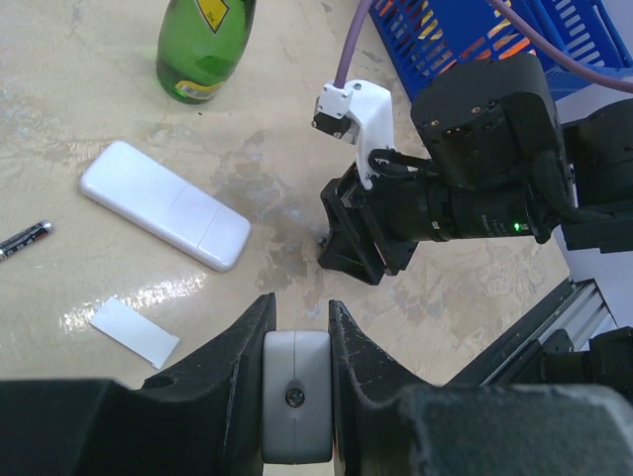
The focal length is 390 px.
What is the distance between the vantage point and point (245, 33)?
317 millimetres

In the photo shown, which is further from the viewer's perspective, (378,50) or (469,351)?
(378,50)

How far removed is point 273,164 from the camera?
410 millimetres

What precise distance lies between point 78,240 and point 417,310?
1.150 ft

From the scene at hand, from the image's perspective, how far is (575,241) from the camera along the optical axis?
0.745 feet

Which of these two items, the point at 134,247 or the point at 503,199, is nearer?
the point at 503,199

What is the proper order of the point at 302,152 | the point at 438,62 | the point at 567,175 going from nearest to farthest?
the point at 567,175 → the point at 302,152 → the point at 438,62

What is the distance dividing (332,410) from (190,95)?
33.6 cm

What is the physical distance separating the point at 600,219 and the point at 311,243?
10.01 inches

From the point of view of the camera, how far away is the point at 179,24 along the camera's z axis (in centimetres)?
30.4

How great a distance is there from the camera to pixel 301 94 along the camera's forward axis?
46.7cm

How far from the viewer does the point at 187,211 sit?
0.324 meters

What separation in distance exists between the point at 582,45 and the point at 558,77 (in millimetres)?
196

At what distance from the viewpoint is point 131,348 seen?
283 mm

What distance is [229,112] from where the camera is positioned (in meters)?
0.402

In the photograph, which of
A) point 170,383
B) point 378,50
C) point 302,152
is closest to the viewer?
point 170,383

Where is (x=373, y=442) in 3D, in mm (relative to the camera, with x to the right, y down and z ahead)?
(7, 26, 48)

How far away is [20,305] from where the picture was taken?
0.848ft

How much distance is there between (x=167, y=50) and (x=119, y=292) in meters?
0.204

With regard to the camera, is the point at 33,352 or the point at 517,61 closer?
the point at 517,61

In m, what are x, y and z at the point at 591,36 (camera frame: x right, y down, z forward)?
(0.423, -0.310, 0.582)

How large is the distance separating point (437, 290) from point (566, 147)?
0.271 metres

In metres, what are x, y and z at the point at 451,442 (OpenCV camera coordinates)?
(0.011, 0.016, 0.030)
